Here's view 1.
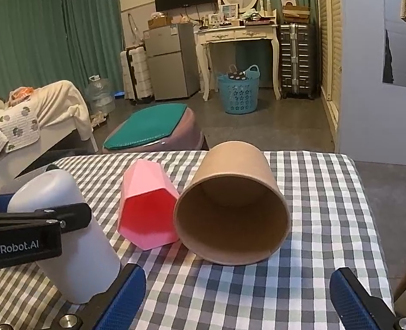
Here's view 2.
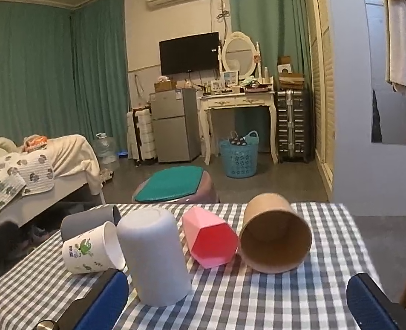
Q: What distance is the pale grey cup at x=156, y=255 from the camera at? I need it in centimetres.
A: 25.5
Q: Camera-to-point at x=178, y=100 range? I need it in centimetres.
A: 273.3
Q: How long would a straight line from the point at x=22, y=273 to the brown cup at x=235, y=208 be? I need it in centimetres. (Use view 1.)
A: 26.0
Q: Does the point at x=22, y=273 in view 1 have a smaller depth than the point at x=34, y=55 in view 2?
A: yes
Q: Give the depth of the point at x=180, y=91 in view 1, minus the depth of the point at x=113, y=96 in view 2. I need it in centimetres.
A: -74.1
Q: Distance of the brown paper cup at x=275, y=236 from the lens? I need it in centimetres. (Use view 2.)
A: 36.3
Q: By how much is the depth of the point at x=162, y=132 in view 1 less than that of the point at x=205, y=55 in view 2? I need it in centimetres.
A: 216.6
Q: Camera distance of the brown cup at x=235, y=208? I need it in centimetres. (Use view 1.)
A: 26.3
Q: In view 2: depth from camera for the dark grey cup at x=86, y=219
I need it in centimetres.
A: 38.7
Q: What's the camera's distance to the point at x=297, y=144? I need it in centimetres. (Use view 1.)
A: 148.0
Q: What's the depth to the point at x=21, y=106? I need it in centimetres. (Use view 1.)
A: 124.8
